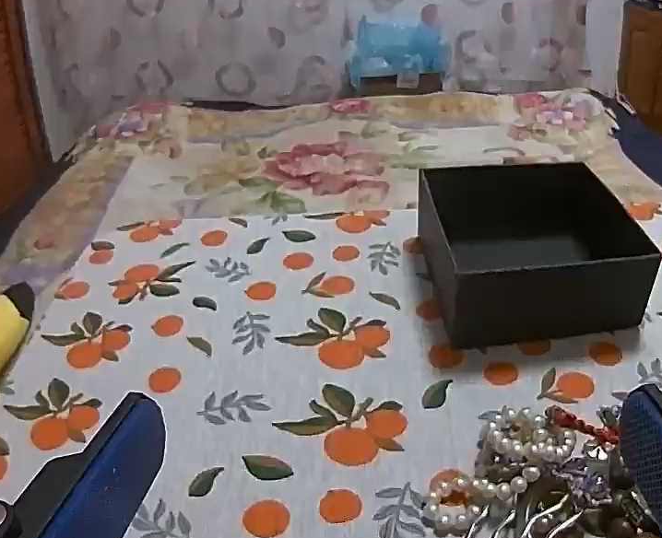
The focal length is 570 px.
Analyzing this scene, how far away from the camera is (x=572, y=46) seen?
2.02 meters

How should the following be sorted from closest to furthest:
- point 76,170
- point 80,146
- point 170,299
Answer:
point 170,299, point 76,170, point 80,146

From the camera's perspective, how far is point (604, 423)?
0.27 metres

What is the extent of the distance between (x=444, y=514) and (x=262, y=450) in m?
0.10

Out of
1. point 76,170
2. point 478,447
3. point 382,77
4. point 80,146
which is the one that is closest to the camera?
point 478,447

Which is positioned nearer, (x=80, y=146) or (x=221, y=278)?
(x=221, y=278)

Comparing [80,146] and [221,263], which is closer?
[221,263]

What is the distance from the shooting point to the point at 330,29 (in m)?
2.04

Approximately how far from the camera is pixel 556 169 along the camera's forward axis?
0.39 metres

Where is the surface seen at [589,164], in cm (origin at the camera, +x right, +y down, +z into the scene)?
(58.3, -23.5, 117.6)

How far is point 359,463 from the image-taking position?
10.53 inches

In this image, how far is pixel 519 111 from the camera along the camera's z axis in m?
1.42

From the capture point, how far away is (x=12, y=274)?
2.610 feet

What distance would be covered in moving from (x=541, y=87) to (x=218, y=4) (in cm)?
131.9

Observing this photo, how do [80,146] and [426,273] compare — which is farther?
[80,146]

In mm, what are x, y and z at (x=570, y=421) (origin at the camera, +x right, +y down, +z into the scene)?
(116, 77, 257)

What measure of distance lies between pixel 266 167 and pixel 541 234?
2.958 ft

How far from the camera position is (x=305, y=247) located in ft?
1.39

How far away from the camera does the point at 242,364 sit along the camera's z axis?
0.33 metres

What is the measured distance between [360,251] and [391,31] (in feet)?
6.06

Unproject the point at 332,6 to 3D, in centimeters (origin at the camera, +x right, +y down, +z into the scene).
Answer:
(-1.1, -99.1, 199.5)

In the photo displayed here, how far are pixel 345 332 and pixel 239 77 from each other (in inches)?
77.70

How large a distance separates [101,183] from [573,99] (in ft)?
4.07
